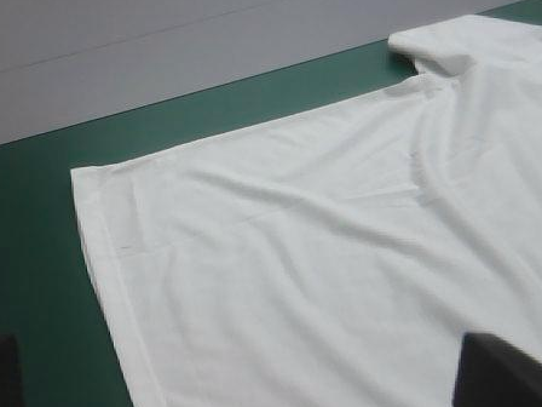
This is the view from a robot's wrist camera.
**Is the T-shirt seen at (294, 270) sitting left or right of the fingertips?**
With the gripper as reference, the T-shirt seen at (294, 270) sits to the right.

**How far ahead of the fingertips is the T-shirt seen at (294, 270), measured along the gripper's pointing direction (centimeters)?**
Counting only the direction the gripper points, the T-shirt seen at (294, 270) is ahead of the jaw tips by 34.0 centimeters.

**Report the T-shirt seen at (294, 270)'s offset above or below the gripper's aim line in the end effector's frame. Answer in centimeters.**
The gripper's vertical error to the T-shirt seen at (294, 270), expressed in its own frame, is 14.2 centimeters down.

